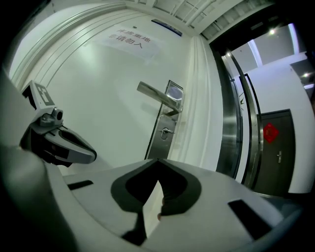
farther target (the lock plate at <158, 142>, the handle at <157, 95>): the lock plate
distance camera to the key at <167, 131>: 22.7 centimetres
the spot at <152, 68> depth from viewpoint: 24.6 centimetres
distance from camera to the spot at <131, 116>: 20.4 centimetres
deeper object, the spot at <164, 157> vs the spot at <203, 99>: the spot at <203, 99>
